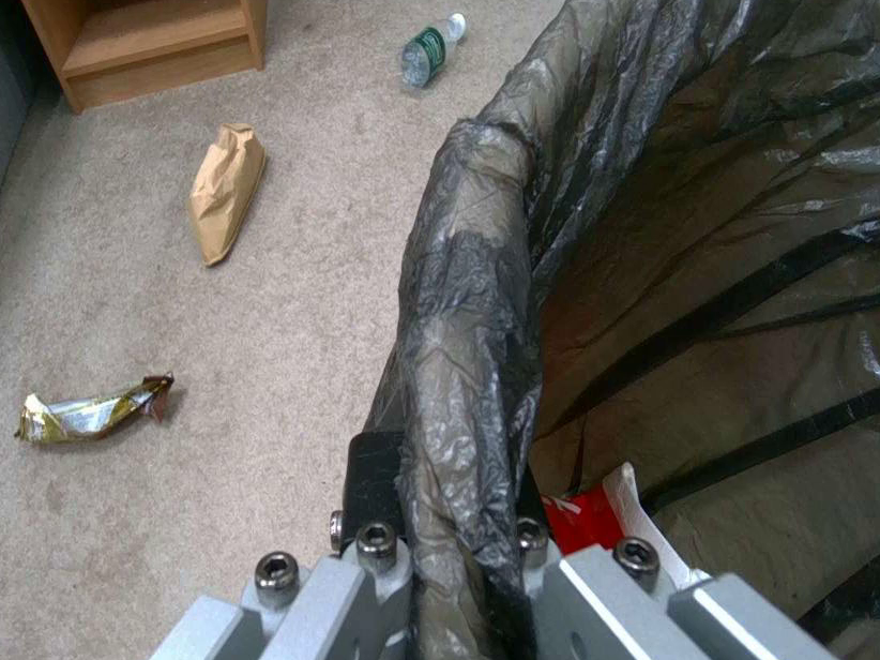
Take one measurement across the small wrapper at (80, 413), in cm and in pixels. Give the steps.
True size ≈ 16.2 cm
Opposite edges: (21, 422), (166, 401)
Apparent size = √((166 - 21)² + (422 - 401)²) = 147 px
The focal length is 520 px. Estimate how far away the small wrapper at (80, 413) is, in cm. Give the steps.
Depth = focal length × true size / apparent size = 520 × 16.2 / 147 = 57.3 cm
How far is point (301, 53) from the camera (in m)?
1.023
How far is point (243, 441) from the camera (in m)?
0.592
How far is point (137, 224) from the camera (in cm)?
81.3
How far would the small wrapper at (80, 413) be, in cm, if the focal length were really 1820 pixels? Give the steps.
Depth = focal length × true size / apparent size = 1820 × 16.2 / 147 = 200.6 cm
